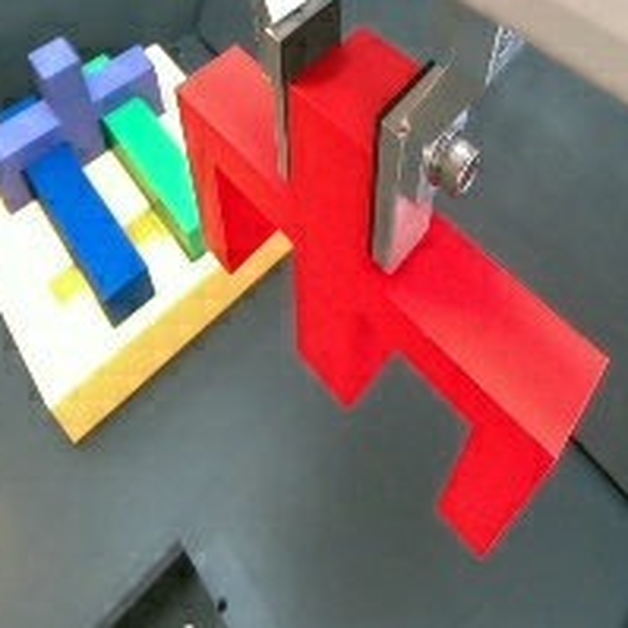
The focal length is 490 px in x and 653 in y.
Find the distance between the spot at pixel (x=377, y=456) and the camera.
Answer: About 39.8 cm
what is distance of the spot at pixel (x=178, y=29) to the camera
Answer: About 61.4 cm
Let me check the distance from the spot at pixel (x=493, y=607) to the spot at pixel (x=525, y=323).
Answer: About 27.3 cm
Is the spot at pixel (x=386, y=149) at less than 20 cm from the camera? Write 1 for yes and 0 for no.
Answer: 1
Given the spot at pixel (x=525, y=323) and the spot at pixel (x=493, y=607), return the one farther from the camera.
Answer: The spot at pixel (x=493, y=607)
distance camera the spot at pixel (x=187, y=83)
Answer: About 18.6 cm
So how far away from us is the spot at pixel (x=484, y=351) in this picture?
Answer: About 13.5 cm
